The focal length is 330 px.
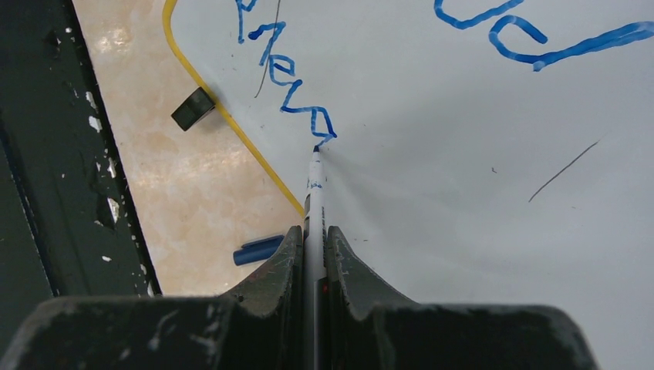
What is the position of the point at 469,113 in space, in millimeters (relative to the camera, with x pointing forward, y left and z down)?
(135, -58, -30)

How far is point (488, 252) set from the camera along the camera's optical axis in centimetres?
16.4

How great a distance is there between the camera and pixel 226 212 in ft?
0.80

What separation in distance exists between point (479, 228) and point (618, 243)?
5.1 cm

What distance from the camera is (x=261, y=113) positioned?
19.4cm

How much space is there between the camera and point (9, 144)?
0.731ft

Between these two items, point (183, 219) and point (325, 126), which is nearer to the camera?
point (325, 126)

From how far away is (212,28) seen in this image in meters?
0.18

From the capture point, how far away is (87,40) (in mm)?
225

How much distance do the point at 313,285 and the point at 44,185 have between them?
234 millimetres

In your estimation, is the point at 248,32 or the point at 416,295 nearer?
the point at 248,32

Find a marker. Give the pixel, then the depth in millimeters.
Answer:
(315, 183), 157 millimeters

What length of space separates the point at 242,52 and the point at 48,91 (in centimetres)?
15.1

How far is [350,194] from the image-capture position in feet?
0.63

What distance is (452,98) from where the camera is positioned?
135 millimetres

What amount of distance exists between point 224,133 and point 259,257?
93 mm

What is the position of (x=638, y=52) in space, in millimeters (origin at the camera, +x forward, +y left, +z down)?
(100, -95, -41)

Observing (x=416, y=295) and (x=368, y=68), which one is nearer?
(x=368, y=68)
